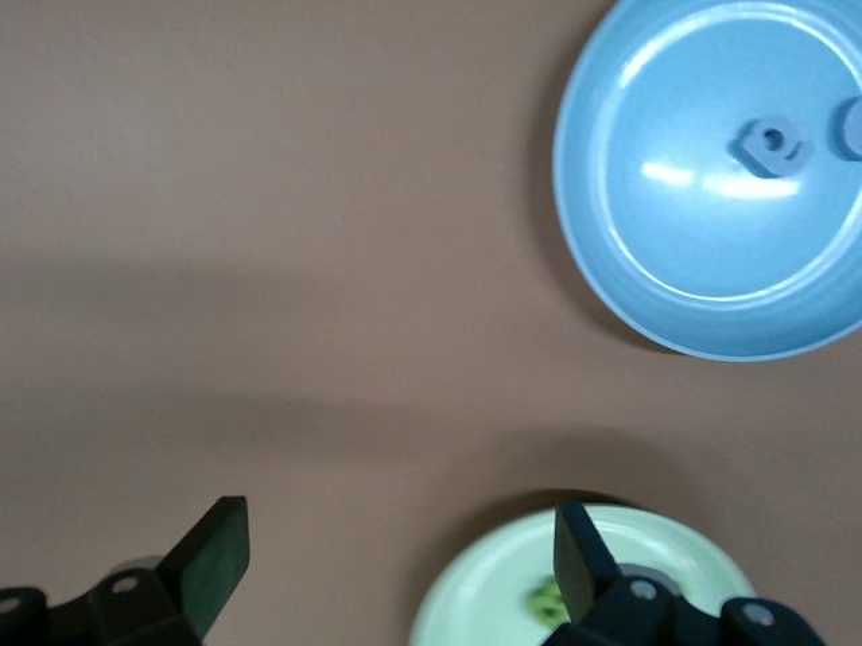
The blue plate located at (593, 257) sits 0.16 m from the gripper's fingertips.
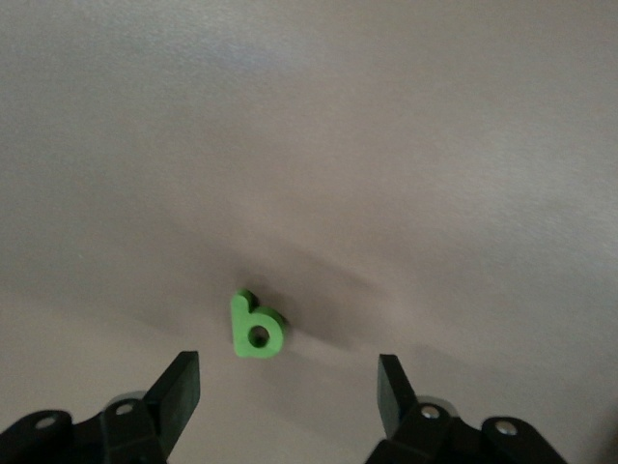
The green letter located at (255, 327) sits 0.03 m from the gripper's fingertips.
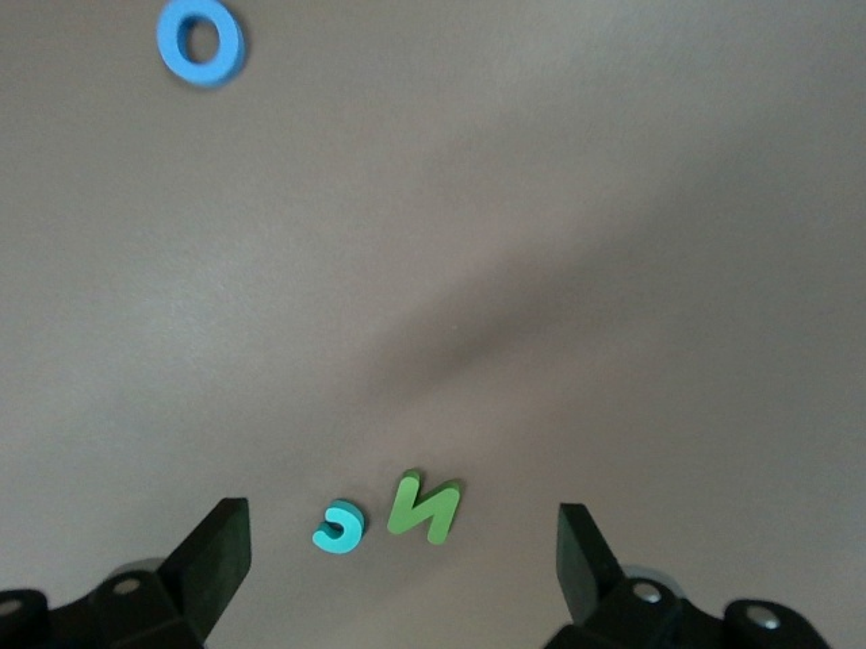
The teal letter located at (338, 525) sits 0.11 m from the gripper's fingertips.
